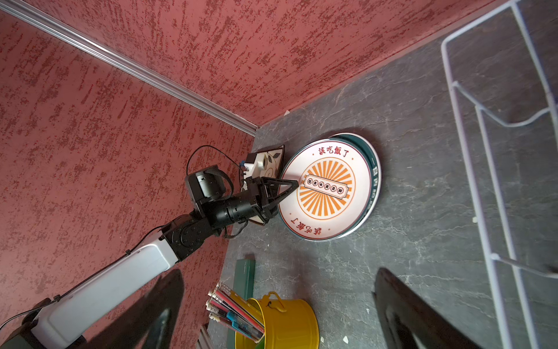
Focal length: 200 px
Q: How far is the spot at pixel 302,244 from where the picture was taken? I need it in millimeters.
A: 432 millimeters
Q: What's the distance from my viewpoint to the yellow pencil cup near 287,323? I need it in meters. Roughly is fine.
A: 0.31 meters
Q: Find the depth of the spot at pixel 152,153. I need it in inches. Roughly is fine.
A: 26 inches
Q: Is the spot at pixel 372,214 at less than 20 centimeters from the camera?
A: no
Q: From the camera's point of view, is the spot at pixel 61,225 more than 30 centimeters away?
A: yes
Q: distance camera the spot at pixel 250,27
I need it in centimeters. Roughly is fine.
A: 42 centimeters
